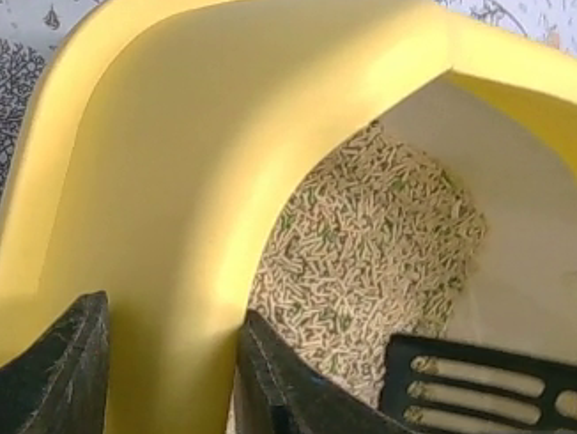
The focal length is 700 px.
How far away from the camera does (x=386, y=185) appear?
330mm

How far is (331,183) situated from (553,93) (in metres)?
0.12

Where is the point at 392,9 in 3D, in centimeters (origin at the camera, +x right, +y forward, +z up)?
(2.2, 15.5, 4.4)

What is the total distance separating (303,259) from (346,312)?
3.6 cm

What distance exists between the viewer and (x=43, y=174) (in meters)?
0.17

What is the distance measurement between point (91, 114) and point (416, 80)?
0.08 m

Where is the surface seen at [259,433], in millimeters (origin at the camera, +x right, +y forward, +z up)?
(-4, 94, -29)

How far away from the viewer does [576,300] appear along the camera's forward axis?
0.34 m

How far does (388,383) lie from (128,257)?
223 millimetres

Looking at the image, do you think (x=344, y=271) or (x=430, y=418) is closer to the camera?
(x=344, y=271)

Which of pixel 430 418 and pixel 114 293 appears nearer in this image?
pixel 114 293

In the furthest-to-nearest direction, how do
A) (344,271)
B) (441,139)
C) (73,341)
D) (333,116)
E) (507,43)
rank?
(441,139), (344,271), (507,43), (333,116), (73,341)

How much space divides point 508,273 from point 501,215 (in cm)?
2.9

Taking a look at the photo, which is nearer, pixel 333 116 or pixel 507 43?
pixel 333 116

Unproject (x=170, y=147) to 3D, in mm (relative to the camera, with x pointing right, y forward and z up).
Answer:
(-25, 143, 14)

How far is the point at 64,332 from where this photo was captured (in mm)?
116

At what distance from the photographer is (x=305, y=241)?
11.76 inches

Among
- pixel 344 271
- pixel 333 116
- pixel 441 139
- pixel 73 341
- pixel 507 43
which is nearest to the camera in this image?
pixel 73 341

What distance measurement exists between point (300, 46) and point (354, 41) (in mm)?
11

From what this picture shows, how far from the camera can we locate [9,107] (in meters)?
0.24

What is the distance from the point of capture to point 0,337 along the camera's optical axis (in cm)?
15.7

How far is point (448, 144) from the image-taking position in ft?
1.12

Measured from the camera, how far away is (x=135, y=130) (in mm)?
154
